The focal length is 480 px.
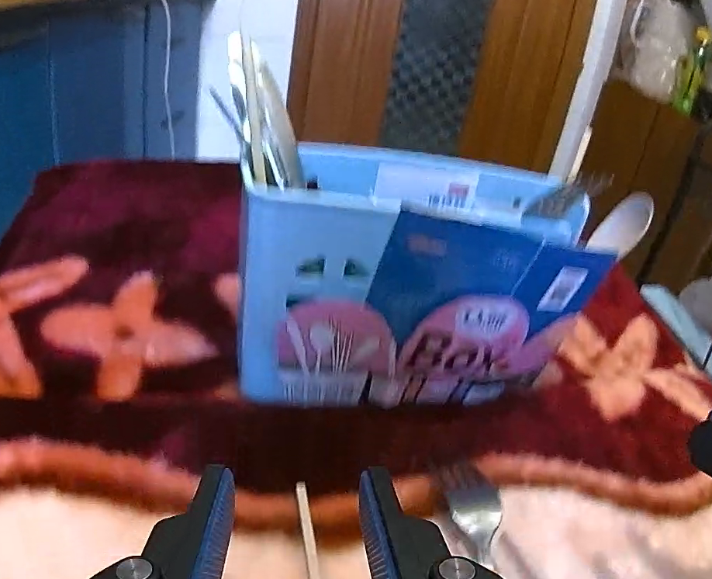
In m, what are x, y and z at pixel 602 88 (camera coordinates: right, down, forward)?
(0.733, -0.610, 1.196)

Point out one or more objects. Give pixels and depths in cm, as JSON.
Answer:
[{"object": "blue organizer box", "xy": [411, 282], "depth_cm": 19.1}, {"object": "blanket", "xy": [63, 320], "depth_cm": 24.4}]

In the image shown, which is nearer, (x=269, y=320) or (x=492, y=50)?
(x=269, y=320)

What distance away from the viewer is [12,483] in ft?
0.509

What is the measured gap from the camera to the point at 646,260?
59.9cm

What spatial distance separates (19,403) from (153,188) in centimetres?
25.6

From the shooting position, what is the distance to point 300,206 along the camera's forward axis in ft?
0.577

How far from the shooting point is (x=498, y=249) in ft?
0.611

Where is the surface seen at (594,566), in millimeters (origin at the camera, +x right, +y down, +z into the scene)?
(118, 124, 179)

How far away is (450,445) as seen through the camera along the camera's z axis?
227 millimetres

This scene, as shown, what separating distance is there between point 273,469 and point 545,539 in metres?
0.132

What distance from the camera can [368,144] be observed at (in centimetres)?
147.3

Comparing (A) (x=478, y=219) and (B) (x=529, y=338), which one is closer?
(A) (x=478, y=219)

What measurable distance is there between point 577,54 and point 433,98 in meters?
0.494

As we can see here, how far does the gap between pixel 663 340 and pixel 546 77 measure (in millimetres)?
1205

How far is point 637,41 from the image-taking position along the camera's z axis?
100.1 centimetres

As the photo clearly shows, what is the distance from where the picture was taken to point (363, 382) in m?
0.228

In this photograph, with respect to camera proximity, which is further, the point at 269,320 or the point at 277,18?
the point at 277,18
